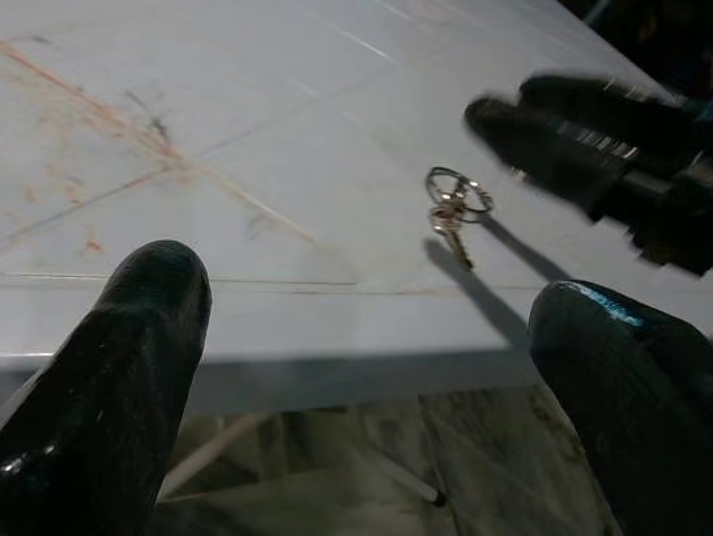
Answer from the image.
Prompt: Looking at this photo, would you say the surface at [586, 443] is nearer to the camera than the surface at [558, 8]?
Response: yes

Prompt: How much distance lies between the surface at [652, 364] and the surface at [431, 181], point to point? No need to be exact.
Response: 24 centimetres

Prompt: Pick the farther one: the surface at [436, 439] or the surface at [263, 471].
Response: the surface at [436, 439]

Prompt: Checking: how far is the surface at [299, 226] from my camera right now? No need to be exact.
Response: 24 centimetres

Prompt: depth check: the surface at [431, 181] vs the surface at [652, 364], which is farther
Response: the surface at [431, 181]

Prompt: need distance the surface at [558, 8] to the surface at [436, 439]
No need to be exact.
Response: 78 centimetres

